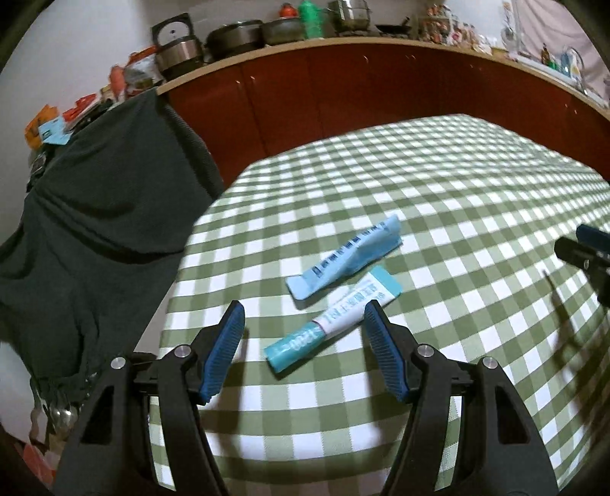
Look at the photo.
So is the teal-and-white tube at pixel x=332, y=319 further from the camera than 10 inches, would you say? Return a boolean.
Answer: false
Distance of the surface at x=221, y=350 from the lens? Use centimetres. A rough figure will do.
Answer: 8 centimetres
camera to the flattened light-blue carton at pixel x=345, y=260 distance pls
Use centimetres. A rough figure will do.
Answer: 14 centimetres
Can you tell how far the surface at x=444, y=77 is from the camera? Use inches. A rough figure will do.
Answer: 45 inches
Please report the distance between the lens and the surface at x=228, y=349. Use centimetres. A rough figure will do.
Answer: 9 centimetres
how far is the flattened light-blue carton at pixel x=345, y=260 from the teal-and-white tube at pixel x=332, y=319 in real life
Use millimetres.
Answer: 39 millimetres
